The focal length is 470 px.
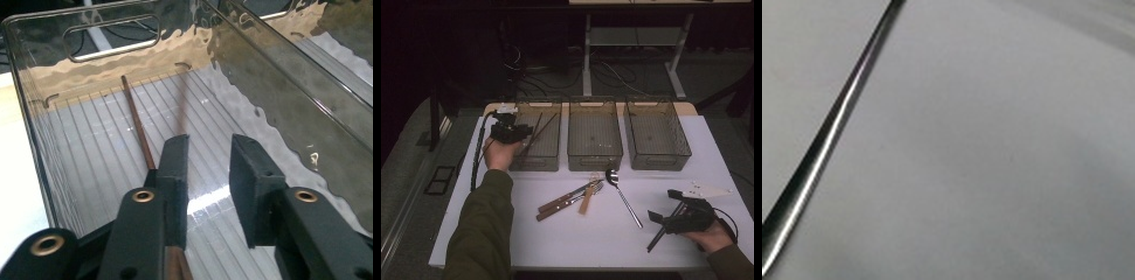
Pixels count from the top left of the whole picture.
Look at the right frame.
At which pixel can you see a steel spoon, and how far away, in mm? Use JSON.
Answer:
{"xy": [853, 83], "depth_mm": 175}

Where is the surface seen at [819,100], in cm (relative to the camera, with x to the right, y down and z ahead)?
(-4.9, -1.5, 17.1)

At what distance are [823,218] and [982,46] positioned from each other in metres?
0.09

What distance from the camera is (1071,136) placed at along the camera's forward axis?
158 mm

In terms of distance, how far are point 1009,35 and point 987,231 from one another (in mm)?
82

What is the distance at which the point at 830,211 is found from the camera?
14.5cm

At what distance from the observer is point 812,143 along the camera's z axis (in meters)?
0.16

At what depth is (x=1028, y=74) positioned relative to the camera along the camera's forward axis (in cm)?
17.4

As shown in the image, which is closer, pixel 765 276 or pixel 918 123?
pixel 765 276

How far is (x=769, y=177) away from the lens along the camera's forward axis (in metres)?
0.15

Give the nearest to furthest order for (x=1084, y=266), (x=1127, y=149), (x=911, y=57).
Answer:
1. (x=1084, y=266)
2. (x=1127, y=149)
3. (x=911, y=57)

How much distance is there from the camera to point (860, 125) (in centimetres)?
16.4

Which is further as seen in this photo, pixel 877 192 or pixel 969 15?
pixel 969 15

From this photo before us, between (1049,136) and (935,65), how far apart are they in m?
0.05

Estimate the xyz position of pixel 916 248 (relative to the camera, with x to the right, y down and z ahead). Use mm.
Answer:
(-10, 31, 138)

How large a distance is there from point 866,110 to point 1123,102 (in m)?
0.09

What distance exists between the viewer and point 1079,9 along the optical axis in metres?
0.19

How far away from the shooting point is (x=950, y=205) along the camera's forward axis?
0.476ft
